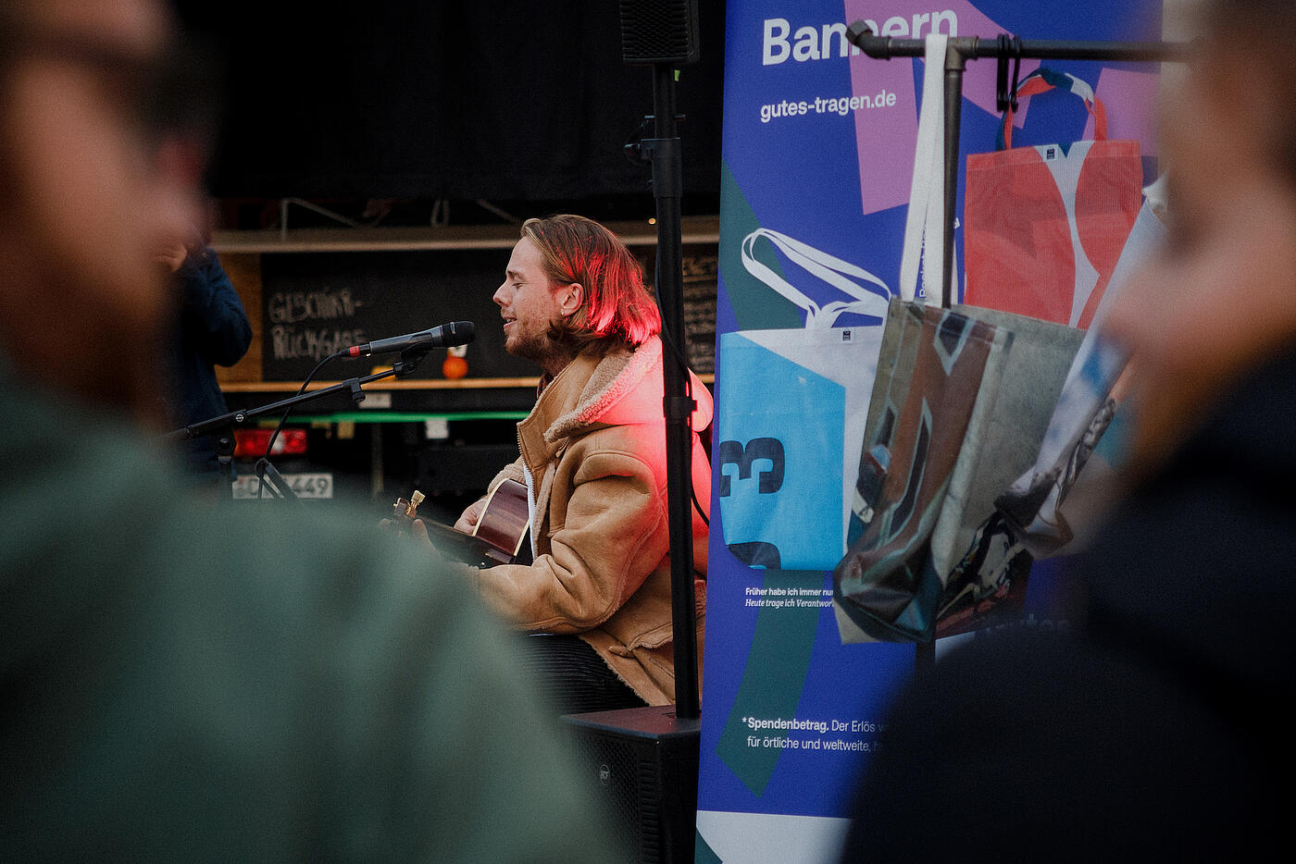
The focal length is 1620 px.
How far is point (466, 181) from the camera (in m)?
3.247
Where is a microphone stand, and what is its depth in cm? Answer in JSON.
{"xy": [284, 404], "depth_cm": 273.8}
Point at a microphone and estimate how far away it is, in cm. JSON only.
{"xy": [418, 339], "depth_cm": 286.0}
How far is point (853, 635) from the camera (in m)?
2.142
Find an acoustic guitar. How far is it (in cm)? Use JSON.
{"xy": [488, 530], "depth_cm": 304.0}
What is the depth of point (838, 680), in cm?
216.2
